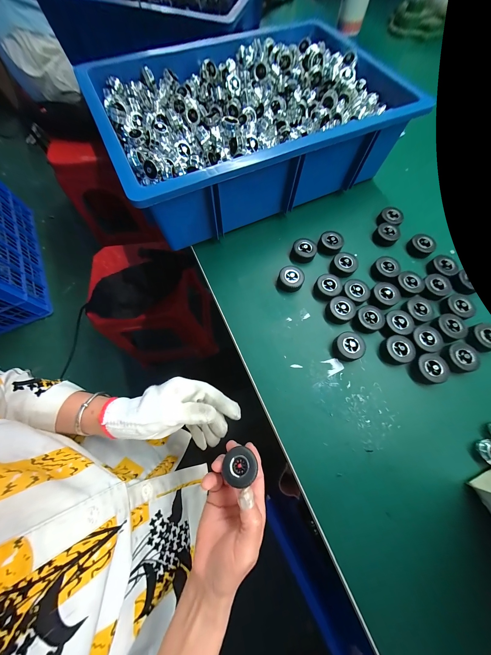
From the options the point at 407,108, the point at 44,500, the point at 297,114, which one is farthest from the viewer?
the point at 297,114

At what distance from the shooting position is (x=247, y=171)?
0.870 ft

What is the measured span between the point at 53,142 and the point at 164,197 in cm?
159.9

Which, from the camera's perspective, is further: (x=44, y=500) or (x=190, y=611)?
(x=190, y=611)

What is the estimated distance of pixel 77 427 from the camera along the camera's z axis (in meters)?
0.26

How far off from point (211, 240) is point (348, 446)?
0.35 m

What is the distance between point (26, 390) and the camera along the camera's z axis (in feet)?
0.89

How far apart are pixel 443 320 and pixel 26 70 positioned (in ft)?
6.69

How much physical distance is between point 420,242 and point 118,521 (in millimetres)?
553

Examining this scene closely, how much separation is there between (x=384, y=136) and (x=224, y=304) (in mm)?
380

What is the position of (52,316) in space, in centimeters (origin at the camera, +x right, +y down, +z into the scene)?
(-109.8, -6.5, 119.9)

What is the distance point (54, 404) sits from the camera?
275 mm

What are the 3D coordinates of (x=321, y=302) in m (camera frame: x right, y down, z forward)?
(0.116, -0.039, 0.324)

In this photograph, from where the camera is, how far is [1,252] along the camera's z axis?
1.09 m

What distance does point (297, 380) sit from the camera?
0.901ft

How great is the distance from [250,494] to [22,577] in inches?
6.80

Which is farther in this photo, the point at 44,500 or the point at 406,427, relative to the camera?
the point at 406,427

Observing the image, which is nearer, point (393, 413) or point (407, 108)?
point (393, 413)

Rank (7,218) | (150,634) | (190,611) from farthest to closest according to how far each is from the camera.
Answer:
1. (7,218)
2. (150,634)
3. (190,611)

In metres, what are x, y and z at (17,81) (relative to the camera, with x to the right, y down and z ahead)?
(-1.184, -1.279, 1.096)

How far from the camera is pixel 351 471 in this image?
239mm

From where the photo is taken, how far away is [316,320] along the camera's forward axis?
1.010 ft

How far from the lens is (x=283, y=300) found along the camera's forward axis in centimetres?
31.9
